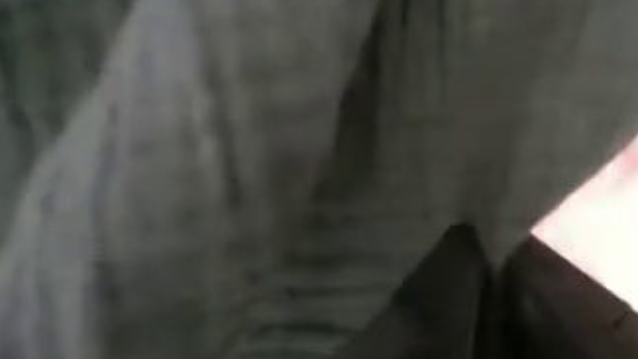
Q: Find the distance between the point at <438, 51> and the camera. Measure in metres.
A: about 0.106 m
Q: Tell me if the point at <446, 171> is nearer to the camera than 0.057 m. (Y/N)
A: N
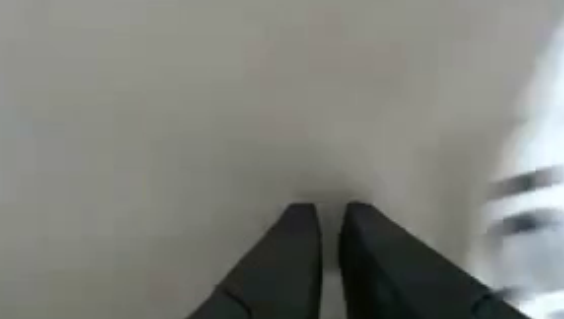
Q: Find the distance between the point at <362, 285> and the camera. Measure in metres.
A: about 0.089 m
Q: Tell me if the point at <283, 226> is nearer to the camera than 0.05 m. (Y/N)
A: N
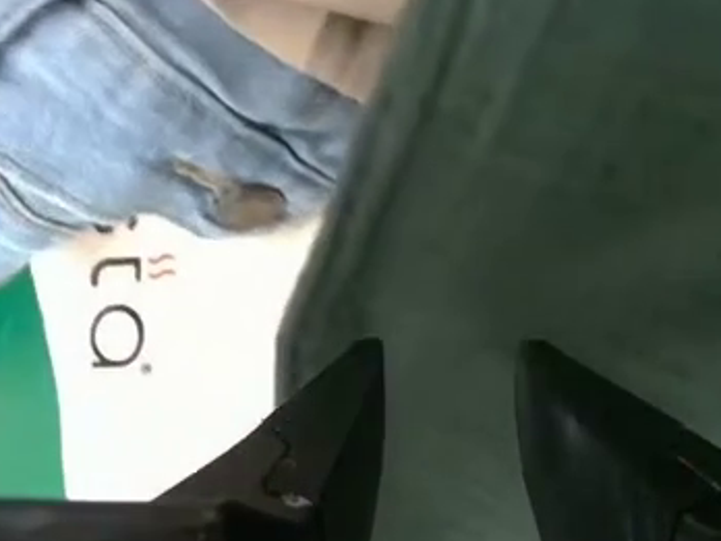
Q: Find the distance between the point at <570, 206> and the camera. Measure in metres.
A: about 0.128 m
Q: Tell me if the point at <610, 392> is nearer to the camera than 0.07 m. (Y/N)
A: N
